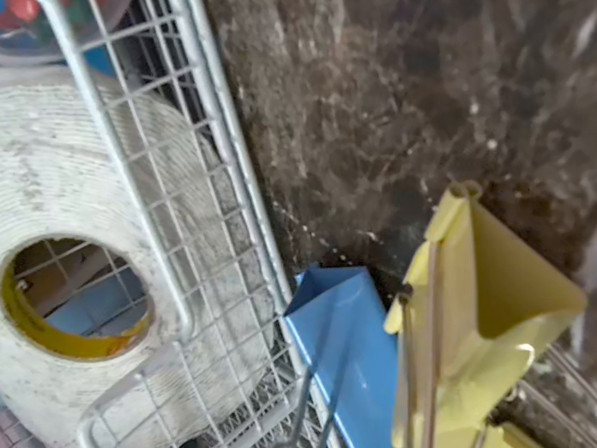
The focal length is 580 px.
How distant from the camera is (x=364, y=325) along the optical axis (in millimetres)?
150

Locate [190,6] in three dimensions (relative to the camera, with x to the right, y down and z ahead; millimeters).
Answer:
(-26, -52, 158)

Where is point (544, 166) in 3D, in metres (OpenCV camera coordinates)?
(0.044, -0.010, 0.097)

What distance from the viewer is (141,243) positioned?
171mm

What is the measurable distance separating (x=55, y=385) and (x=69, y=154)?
76 millimetres

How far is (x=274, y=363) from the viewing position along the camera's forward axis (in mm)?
205

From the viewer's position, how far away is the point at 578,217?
0.096 metres

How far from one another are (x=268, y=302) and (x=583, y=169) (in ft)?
0.400

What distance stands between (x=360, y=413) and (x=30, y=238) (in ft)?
0.331

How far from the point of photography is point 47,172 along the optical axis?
0.161m

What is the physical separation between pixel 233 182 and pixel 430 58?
0.082 metres

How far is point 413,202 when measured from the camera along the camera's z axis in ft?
0.427

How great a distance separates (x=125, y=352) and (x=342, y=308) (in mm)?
78

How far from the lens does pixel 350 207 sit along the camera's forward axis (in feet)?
0.499

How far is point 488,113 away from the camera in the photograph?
0.102 m

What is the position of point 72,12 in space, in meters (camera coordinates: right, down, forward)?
(-0.052, -0.046, 0.150)

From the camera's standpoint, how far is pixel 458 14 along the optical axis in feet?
0.323
